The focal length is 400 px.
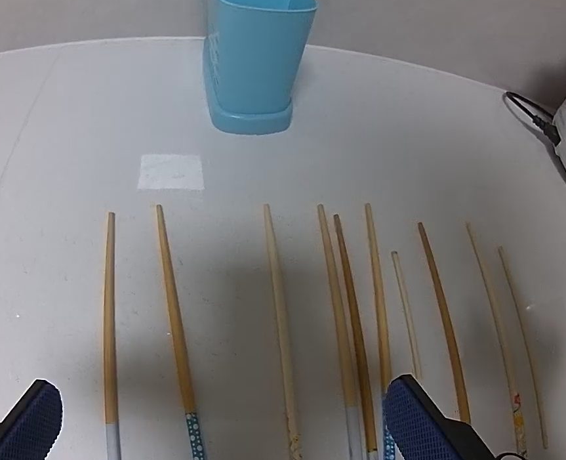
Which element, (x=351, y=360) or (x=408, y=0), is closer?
(x=351, y=360)

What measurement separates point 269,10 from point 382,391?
0.27 m

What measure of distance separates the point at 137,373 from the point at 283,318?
0.339ft

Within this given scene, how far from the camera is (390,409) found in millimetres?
105

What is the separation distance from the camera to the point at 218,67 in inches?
12.31

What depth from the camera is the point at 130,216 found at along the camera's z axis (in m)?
0.29

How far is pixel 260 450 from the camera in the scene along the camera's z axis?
0.22 m

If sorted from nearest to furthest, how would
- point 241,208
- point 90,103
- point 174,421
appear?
1. point 174,421
2. point 241,208
3. point 90,103

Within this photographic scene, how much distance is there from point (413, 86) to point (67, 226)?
0.42 metres

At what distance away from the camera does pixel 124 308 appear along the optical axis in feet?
0.82

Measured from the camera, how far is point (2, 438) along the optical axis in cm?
6.0

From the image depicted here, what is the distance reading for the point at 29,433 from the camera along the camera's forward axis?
6.9cm

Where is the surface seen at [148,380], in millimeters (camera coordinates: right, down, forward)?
(-83, 93, 229)

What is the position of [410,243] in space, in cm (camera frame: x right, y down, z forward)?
(10.9, 1.0, 33.1)

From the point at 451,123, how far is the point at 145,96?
344 millimetres

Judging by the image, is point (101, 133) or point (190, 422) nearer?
point (190, 422)

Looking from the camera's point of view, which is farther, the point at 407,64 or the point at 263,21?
the point at 407,64

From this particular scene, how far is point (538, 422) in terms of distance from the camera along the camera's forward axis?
263 millimetres

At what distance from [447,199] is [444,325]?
13.3cm

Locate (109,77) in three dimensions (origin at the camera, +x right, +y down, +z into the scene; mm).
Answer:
(-178, -169, 383)

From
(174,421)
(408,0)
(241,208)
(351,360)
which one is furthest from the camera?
(408,0)

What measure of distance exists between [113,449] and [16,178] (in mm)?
242

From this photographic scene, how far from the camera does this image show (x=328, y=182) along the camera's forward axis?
1.145ft
